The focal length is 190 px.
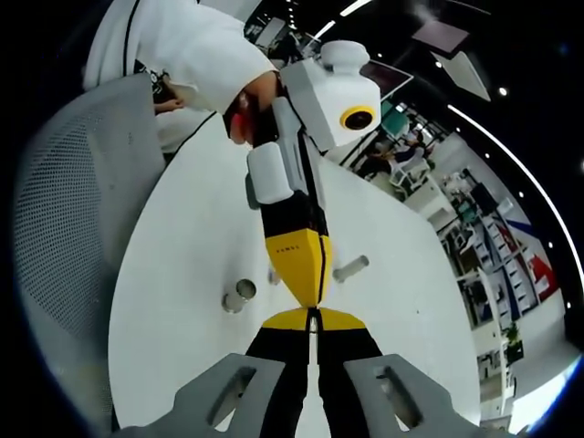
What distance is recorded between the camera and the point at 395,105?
1418 mm

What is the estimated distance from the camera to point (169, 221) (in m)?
0.212

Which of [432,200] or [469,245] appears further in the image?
[469,245]

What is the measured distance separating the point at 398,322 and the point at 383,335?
0.064 m

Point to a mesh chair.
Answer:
(64, 229)

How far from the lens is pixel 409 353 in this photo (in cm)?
29.6

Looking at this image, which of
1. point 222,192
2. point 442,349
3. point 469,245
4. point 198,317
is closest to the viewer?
point 198,317

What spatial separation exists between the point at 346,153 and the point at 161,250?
209.3 centimetres

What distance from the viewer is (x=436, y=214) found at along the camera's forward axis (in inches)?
122.64

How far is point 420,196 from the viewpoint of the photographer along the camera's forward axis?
9.689 ft

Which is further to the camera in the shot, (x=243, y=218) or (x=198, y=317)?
(x=243, y=218)

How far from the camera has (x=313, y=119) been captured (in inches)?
4.85

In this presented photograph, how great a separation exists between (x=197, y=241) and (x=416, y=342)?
0.482 meters

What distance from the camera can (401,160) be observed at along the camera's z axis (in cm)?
208.4

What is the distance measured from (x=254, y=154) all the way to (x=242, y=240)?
18.7 centimetres

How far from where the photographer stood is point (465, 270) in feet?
11.014

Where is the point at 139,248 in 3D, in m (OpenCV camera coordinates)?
(-0.199, 0.031, 0.167)

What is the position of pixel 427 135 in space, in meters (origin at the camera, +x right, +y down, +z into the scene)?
(3.536, -2.511, 4.334)
